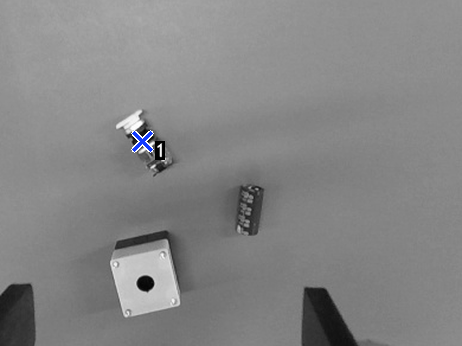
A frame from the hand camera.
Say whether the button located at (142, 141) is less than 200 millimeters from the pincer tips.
no
